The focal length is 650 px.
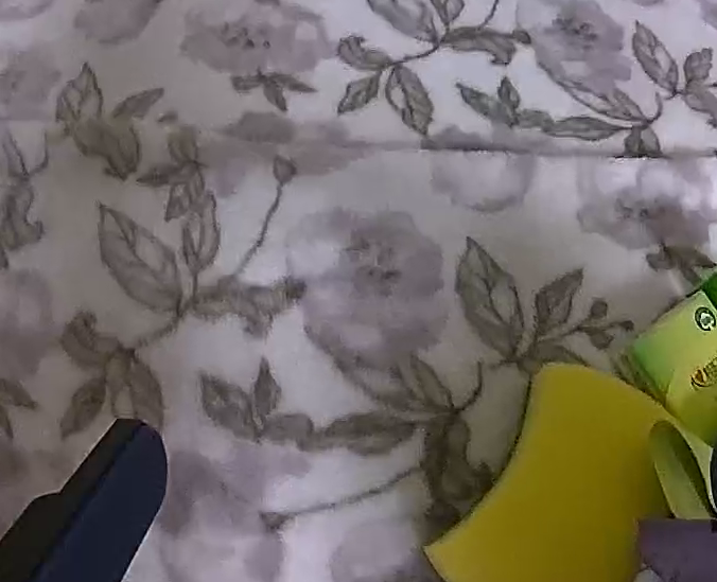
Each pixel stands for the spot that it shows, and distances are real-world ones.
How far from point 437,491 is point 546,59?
0.22 meters

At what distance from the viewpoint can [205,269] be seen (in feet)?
0.86

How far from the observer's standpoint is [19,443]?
0.23 meters

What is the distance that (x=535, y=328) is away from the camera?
10.38 inches

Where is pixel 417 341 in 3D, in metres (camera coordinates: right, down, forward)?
(0.023, 0.020, 0.259)

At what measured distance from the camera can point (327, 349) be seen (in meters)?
0.26

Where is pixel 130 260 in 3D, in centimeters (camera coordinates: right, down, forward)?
(-9.6, -1.2, 26.3)

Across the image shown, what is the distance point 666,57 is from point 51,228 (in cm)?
33.5

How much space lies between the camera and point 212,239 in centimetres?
26.8

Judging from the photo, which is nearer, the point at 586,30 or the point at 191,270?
the point at 191,270

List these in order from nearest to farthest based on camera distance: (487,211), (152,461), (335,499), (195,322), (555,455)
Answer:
(152,461), (555,455), (335,499), (195,322), (487,211)

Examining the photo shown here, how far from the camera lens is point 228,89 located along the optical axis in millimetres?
297

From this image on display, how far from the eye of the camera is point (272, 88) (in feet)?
0.98

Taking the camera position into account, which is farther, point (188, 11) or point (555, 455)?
point (188, 11)

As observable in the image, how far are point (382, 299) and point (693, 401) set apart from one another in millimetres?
132

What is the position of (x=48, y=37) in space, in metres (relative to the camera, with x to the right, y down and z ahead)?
(-0.170, -0.131, 0.303)

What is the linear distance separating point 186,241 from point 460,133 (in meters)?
0.14

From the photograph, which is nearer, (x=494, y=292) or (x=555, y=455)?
(x=555, y=455)

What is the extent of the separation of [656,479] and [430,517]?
0.277 feet

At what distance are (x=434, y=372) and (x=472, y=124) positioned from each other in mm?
121

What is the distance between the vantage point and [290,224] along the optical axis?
26.9 centimetres

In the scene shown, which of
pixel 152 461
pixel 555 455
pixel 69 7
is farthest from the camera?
pixel 69 7

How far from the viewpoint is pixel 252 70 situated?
0.990 ft
